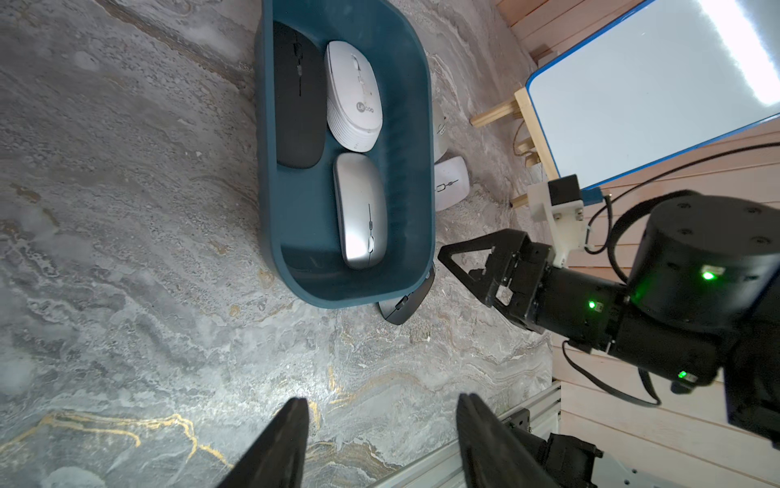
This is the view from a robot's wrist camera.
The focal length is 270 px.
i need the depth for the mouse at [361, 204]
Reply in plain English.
Along the camera's viewing axis, the mouse at [361, 204] is 26.6 centimeters out.
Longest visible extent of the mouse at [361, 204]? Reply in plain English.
Physically, the mouse at [361, 204] is about 10.8 centimeters in length.
